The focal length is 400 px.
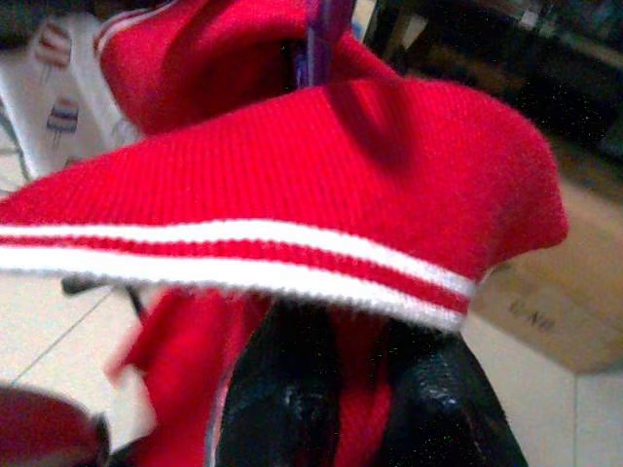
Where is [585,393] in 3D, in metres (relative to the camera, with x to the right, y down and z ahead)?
(0.623, 0.381, 0.890)

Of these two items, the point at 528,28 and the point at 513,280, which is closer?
the point at 528,28

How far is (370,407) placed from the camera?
67mm

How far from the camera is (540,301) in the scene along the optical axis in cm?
87.5

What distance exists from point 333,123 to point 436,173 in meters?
0.02

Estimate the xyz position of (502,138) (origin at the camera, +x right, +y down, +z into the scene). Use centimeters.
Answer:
(3.3, -1.5, 6.7)

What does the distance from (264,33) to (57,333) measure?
895mm

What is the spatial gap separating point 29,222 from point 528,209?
0.276 ft

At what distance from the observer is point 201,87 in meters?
0.09

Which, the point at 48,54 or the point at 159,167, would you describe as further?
the point at 48,54

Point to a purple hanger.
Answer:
(321, 29)

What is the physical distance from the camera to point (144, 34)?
0.10m

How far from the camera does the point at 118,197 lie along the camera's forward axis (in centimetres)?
5.5

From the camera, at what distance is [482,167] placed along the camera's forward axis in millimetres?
65

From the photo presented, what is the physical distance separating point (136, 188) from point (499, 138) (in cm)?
5.9

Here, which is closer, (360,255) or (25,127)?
(360,255)

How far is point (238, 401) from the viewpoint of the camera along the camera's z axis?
0.06 metres

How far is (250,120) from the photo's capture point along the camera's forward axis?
6.3cm
